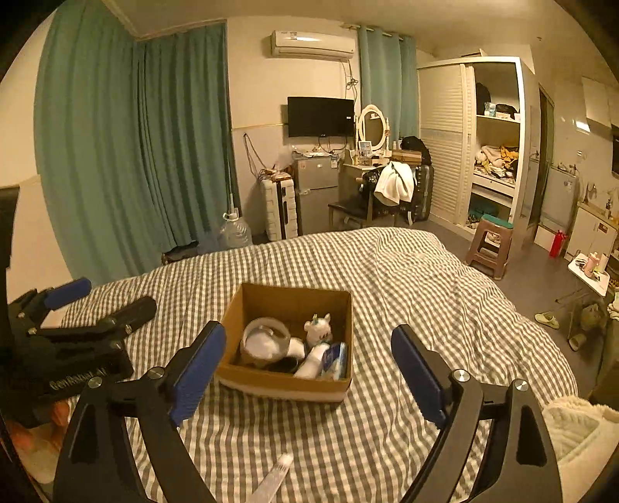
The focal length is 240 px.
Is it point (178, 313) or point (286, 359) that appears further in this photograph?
point (178, 313)

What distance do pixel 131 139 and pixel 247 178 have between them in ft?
4.20

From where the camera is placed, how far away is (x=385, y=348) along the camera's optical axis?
458mm

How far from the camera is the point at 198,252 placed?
2012 millimetres

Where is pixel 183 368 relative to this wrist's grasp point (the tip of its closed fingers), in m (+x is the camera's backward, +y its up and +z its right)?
(0.053, -0.005, -0.050)

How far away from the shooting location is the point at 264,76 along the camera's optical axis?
183.8 cm

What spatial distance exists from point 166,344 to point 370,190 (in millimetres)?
1500

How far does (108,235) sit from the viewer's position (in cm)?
111.3

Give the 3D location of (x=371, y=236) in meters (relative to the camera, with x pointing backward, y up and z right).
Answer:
(-0.867, 0.086, 0.228)

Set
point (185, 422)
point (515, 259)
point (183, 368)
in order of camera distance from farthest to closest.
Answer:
point (515, 259), point (185, 422), point (183, 368)

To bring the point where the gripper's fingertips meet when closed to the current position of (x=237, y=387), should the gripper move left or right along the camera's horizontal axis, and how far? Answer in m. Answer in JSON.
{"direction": "left", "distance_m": 0.123}

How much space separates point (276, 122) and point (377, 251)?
1.97 meters

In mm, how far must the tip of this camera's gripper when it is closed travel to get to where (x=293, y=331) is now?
375

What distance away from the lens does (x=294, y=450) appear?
28.8 centimetres

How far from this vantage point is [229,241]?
6.015 ft

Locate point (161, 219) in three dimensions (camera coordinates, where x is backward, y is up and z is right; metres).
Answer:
(-2.078, 0.415, -1.519)

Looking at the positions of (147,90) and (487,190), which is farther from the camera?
(487,190)

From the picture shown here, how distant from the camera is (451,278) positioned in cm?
63.7

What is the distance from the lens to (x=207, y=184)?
2200 millimetres

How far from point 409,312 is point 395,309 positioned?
0.119ft

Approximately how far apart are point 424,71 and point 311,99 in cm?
157.1

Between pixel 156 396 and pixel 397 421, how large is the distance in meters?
0.41

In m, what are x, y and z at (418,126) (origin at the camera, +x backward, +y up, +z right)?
(-2.501, 1.720, 1.394)

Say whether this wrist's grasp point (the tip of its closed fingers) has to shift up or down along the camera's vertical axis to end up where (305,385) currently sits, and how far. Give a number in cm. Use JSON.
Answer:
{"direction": "down", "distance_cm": 14.2}

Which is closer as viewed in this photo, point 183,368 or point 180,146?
point 183,368

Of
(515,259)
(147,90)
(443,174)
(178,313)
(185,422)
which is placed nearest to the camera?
(185,422)

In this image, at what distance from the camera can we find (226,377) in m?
0.32
